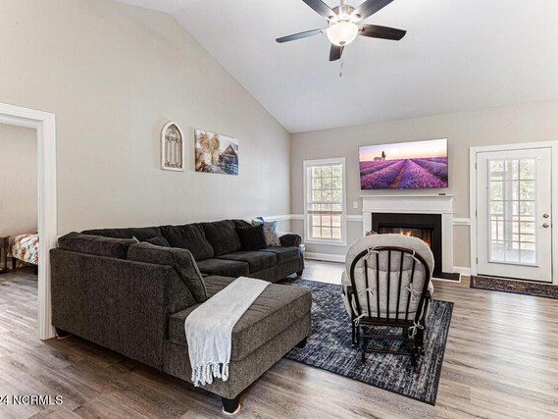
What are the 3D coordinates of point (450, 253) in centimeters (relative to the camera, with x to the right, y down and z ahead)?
(288, 74, 528)

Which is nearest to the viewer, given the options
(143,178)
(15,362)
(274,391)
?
(274,391)

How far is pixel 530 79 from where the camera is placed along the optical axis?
434cm

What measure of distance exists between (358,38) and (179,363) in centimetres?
420

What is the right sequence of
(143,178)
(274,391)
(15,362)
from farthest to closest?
(143,178) → (15,362) → (274,391)

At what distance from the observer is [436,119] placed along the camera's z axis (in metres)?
5.43

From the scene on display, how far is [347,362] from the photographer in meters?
2.51

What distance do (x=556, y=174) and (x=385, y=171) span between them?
2.43 m

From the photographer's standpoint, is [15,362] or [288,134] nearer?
[15,362]

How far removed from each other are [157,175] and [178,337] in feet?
8.64

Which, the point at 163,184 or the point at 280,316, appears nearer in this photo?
the point at 280,316

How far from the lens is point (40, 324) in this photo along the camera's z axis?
3083mm

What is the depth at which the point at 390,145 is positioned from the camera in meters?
5.76

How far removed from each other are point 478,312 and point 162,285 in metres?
3.44

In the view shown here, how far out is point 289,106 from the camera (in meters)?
6.02

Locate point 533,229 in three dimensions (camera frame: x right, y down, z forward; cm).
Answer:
(385, 30, 472)

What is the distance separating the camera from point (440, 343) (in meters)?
2.81

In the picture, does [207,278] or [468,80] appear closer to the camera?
[207,278]

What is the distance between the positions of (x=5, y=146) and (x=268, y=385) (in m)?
6.93

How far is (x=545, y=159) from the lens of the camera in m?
4.62

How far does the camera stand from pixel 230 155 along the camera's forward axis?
5386 millimetres

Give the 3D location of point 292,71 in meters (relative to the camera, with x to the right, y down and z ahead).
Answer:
(0.22, -2.18, 5.00)

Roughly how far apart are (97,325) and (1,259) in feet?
17.2
